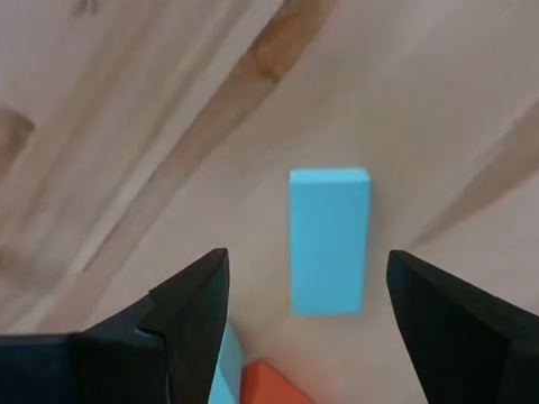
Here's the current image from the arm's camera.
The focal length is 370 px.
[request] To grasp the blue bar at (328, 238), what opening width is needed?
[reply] 0.031 m
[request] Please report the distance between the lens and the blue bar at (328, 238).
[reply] Roughly 0.144 m from the viewpoint.
